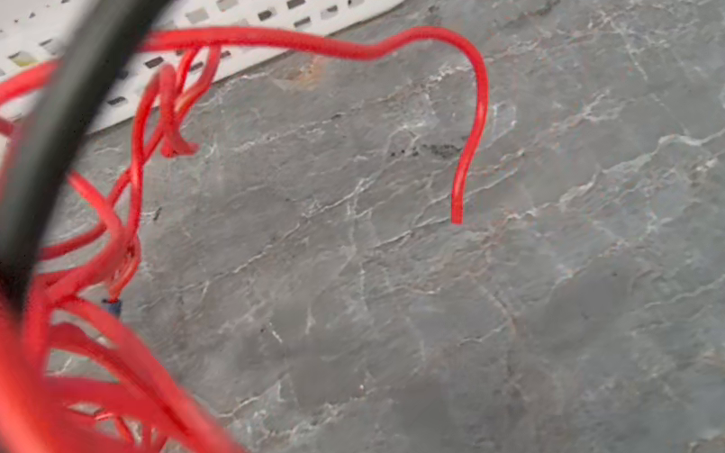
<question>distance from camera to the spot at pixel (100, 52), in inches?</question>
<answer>2.3 in</answer>
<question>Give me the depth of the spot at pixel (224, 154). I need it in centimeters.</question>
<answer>23.1 cm</answer>
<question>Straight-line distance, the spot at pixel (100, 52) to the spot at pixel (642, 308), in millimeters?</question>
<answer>164 mm</answer>
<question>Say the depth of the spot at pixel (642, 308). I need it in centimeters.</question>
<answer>17.8 cm</answer>
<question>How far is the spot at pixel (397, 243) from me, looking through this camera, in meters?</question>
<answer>0.201 m</answer>
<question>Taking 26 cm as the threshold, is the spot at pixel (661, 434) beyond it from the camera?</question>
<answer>no</answer>
